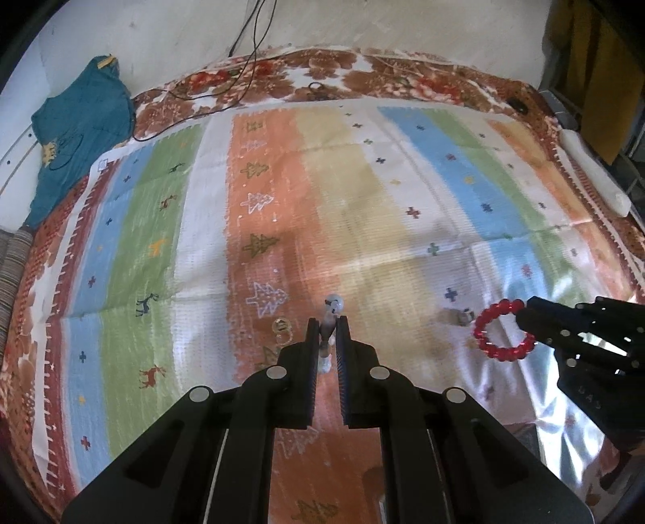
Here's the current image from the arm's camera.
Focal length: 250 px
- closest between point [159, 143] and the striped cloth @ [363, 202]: the striped cloth @ [363, 202]
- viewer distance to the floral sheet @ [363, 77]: 21 in
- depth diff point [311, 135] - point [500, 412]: 8 in
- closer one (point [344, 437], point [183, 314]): point [344, 437]
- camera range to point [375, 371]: 3 in
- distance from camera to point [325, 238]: 11 in
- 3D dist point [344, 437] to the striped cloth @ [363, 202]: 11 in
